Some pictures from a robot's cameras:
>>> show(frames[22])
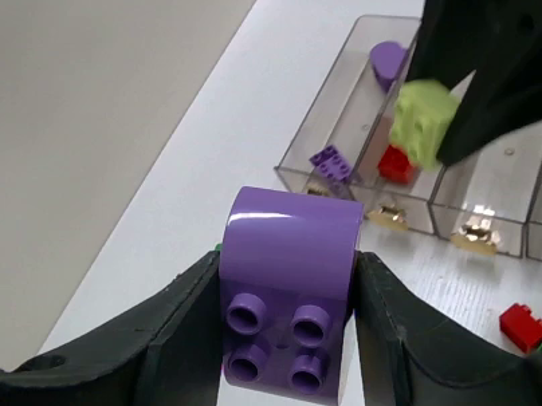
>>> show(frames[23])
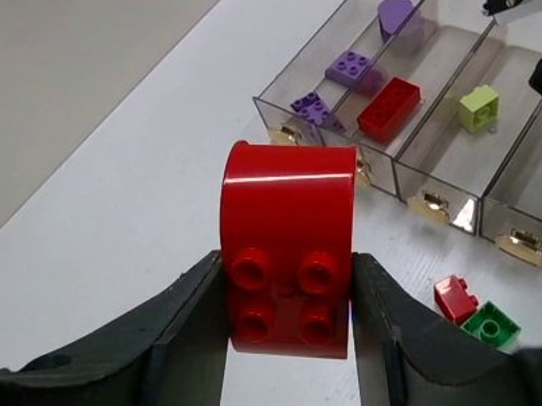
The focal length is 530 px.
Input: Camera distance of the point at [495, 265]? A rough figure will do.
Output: 43 cm
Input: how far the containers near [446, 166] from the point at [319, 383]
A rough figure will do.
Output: 23 cm
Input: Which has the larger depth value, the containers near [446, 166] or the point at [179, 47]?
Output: the point at [179, 47]
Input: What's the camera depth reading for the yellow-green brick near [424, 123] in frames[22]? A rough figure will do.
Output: 23 cm
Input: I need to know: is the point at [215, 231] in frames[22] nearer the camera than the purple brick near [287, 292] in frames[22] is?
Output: nope
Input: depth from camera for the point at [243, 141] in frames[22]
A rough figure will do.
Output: 65 cm
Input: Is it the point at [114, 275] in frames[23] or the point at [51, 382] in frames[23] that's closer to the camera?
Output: the point at [51, 382] in frames[23]
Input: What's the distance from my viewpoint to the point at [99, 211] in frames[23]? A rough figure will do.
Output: 58 cm
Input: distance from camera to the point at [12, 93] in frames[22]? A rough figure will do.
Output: 51 cm
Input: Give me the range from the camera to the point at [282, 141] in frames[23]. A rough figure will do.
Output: 53 cm
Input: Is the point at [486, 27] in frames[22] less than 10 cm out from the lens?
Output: nope
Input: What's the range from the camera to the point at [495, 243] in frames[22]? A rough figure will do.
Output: 44 cm
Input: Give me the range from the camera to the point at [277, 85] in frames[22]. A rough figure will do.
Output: 68 cm
